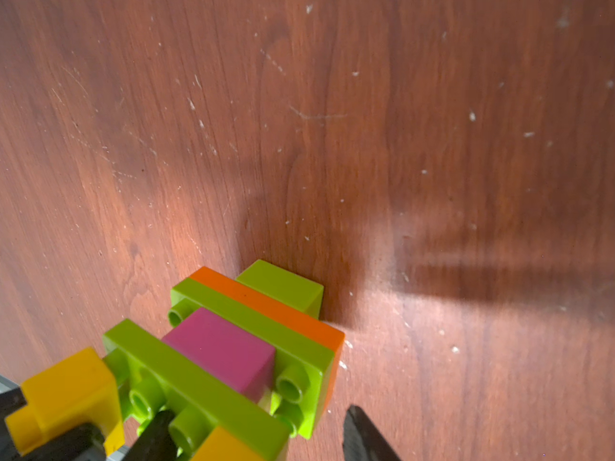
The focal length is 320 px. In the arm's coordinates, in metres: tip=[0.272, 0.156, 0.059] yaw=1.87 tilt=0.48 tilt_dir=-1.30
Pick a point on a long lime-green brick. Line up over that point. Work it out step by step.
Long lime-green brick: at (251, 321)
Spot straight below the gripper: (280, 398)
Gap right in the image ≈ -0.015 m
Gap up in the image ≈ 0.019 m
Image right, in the arm's axes = (cos(yaw), sin(yaw)) = (cos(1.87), sin(1.87)) = (-0.295, 0.956)
Image up, in the arm's axes = (-sin(yaw), cos(yaw)) = (-0.956, -0.295)
Move = gap right · image right + gap up · image up = -0.015 · (-0.295, 0.956) + 0.019 · (-0.956, -0.295) = (-0.014, -0.020) m
Target = tip + move = (0.272, 0.156) + (-0.014, -0.020) = (0.258, 0.136) m
Distance to move = √((-0.014)² + (-0.020)²) = 0.024 m
Lined up before the move (within 0.02 m)? 0.024 ≥ 0.02, so no
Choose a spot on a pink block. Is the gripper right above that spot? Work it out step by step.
Pink block: at (222, 350)
Spot straight below the gripper: (280, 398)
Gap right in the image ≈ -0.016 m
Gap up in the image ≈ 0.019 m
Image right, in the arm's axes = (cos(yaw), sin(yaw)) = (cos(1.87), sin(1.87)) = (-0.295, 0.956)
Image up, in the arm's axes = (-sin(yaw), cos(yaw)) = (-0.956, -0.295)
Move = gap right · image right + gap up · image up = -0.016 · (-0.295, 0.956) + 0.019 · (-0.956, -0.295) = (-0.013, -0.021) m
Target = tip + move = (0.272, 0.156) + (-0.013, -0.021) = (0.259, 0.135) m
Distance to move = √((-0.013)² + (-0.021)²) = 0.025 m
Lined up (within 0.02 m)? 0.025 ≥ 0.02, so no
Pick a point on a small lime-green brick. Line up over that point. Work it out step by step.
Small lime-green brick: at (282, 284)
Spot straight below the gripper: (280, 398)
Gap right in the image ≈ -0.015 m
Gap up in the image ≈ 0.018 m
Image right, in the arm's axes = (cos(yaw), sin(yaw)) = (cos(1.87), sin(1.87)) = (-0.295, 0.956)
Image up, in the arm's axes = (-sin(yaw), cos(yaw)) = (-0.956, -0.295)
Move = gap right · image right + gap up · image up = -0.015 · (-0.295, 0.956) + 0.018 · (-0.956, -0.295) = (-0.013, -0.020) m
Target = tip + move = (0.272, 0.156) + (-0.013, -0.020) = (0.259, 0.136) m
Distance to move = √((-0.013)² + (-0.020)²) = 0.024 m
Lined up before the move (within 0.02 m)? 0.024 ≥ 0.02, so no
